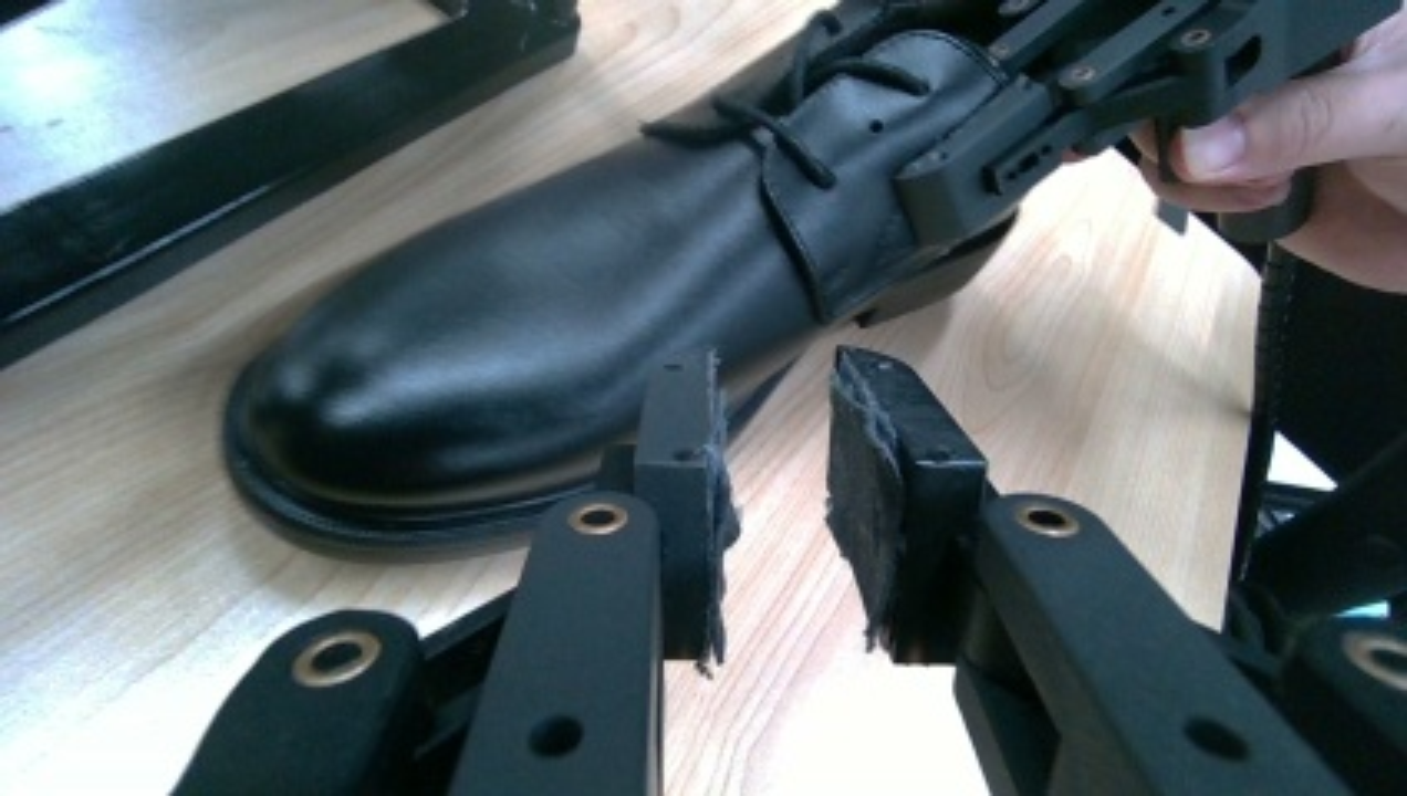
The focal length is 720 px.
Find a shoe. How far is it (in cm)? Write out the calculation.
Location: (436, 402)
Edge pixels: (255, 505), (960, 121)
Size in the image = √((960 − 255)² + (505 − 121)²) = 803 px
Actual size ≈ 19.1 cm
Depth = focal length × actual size ÷ size in the image = 720 × 19.1 ÷ 803 = 17.1 cm
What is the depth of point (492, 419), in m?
0.159
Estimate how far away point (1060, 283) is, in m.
0.358
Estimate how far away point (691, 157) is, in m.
0.183
